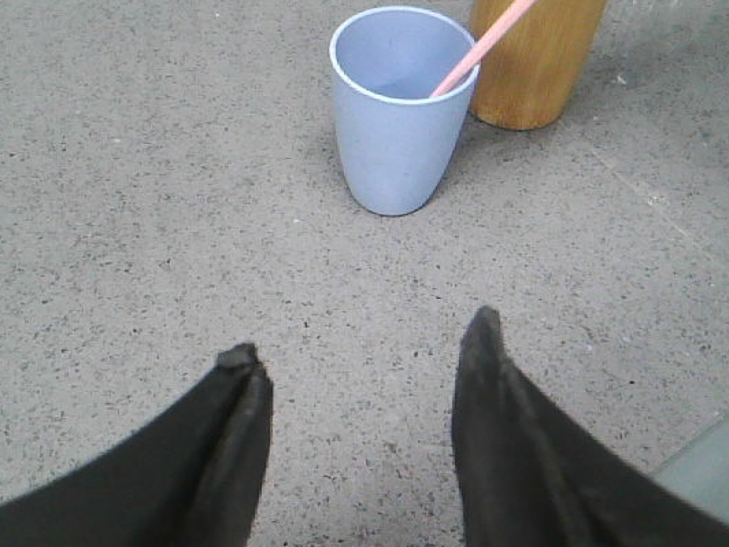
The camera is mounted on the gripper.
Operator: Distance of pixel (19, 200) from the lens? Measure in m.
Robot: 0.414 m
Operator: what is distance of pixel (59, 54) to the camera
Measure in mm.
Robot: 493 mm
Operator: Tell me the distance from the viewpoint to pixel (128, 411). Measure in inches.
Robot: 13.5 in
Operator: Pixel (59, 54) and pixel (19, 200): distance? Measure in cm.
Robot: 14.1 cm
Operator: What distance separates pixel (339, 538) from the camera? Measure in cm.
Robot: 31.3 cm
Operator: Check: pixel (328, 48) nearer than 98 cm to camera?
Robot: Yes
